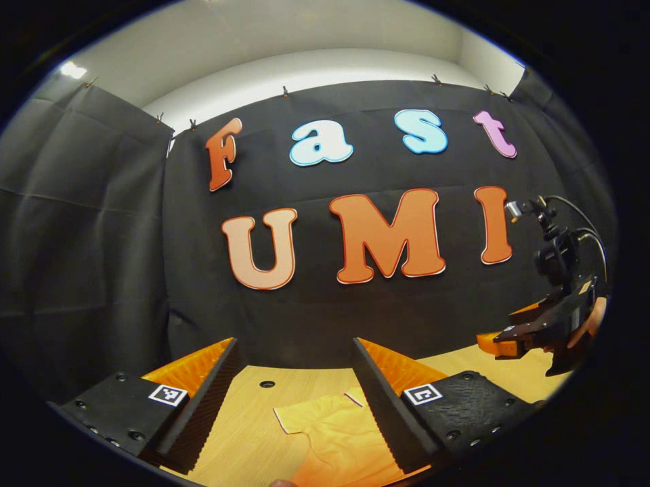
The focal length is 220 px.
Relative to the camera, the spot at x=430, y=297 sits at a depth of 679 mm.
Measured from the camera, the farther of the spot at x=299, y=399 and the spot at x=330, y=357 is the spot at x=330, y=357.
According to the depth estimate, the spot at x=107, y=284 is 460 mm from the camera.
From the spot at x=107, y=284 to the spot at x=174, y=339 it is 394 mm.
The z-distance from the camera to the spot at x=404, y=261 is 689 mm.
